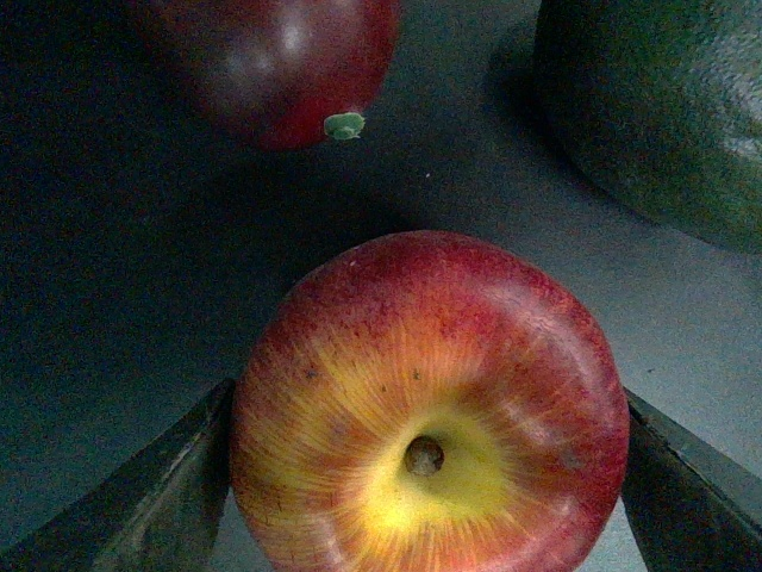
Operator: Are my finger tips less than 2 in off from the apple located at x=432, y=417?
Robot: yes
